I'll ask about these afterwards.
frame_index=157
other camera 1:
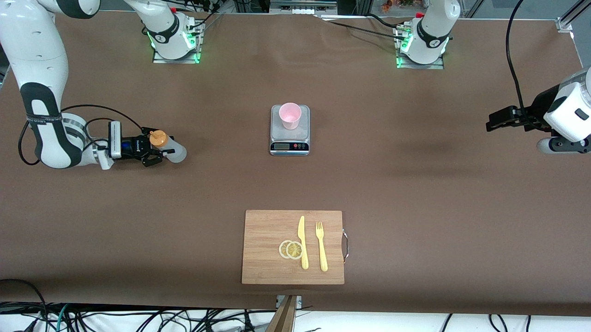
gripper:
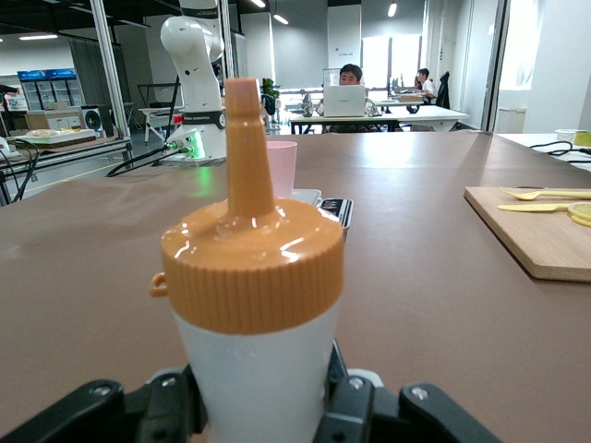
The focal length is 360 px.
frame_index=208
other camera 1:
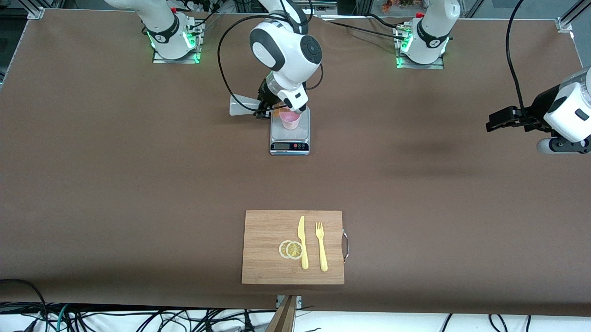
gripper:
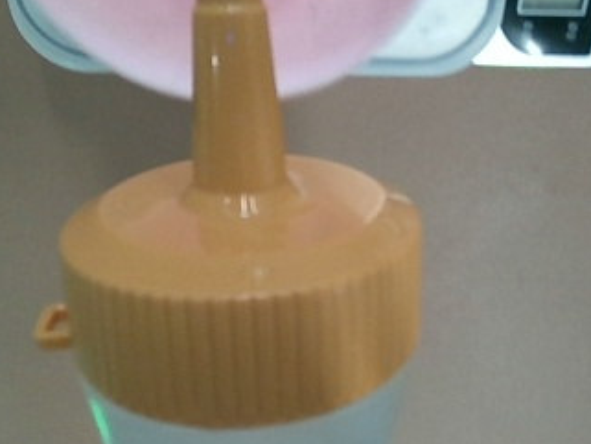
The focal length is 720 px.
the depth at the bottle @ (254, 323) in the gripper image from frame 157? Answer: 8.9 cm from the camera.
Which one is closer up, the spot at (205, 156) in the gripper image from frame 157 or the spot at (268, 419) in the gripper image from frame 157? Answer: The spot at (268, 419) in the gripper image from frame 157, by the look of it.
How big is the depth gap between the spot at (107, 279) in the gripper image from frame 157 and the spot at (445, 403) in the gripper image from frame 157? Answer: The spot at (107, 279) in the gripper image from frame 157 is farther by 30.2 cm.
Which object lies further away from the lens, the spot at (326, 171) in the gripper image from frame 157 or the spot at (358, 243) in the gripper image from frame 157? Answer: My answer is the spot at (326, 171) in the gripper image from frame 157.
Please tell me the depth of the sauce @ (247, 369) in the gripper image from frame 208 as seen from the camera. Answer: Close to 8.2 cm.
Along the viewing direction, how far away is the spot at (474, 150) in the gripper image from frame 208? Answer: The spot at (474, 150) in the gripper image from frame 208 sits about 27.5 cm away.
